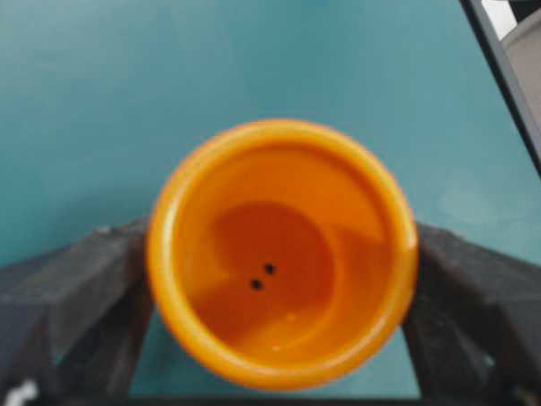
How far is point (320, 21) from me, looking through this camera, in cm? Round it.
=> 23 cm.
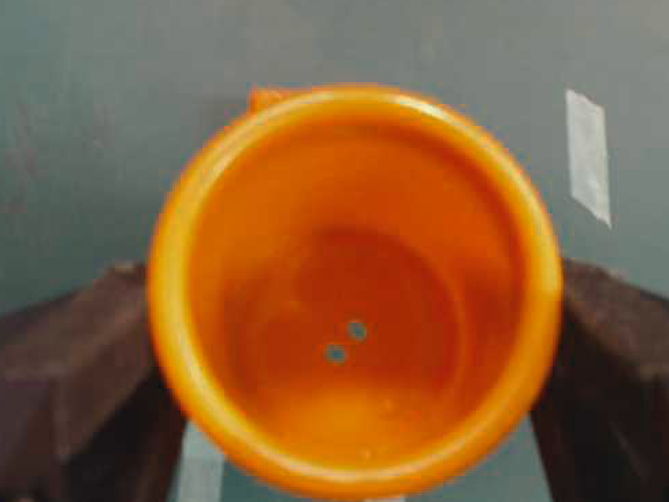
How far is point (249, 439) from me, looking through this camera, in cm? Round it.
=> 11 cm.
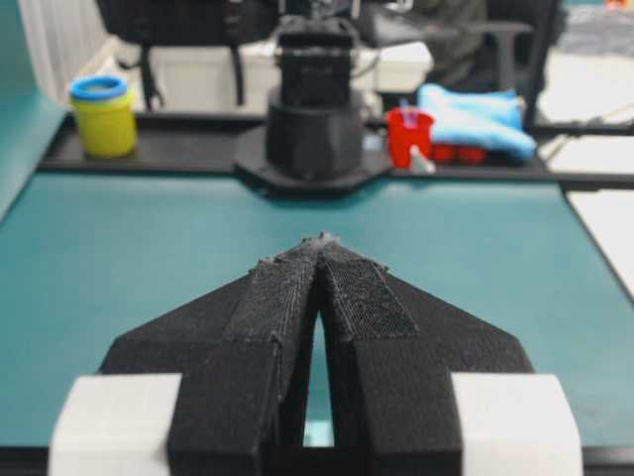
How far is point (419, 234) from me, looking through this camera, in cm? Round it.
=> 61 cm.
